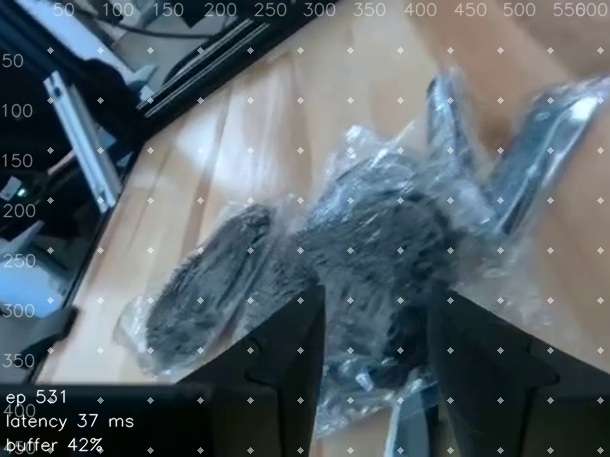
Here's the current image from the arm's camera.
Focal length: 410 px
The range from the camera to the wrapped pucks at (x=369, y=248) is 0.15 metres.
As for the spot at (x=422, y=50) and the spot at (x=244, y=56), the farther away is the spot at (x=244, y=56).
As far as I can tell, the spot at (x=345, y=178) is 0.18 metres from the camera.
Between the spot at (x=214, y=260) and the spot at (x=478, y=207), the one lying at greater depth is the spot at (x=214, y=260).
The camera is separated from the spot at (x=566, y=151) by 0.14 metres.
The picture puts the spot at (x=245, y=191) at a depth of 0.27 metres.
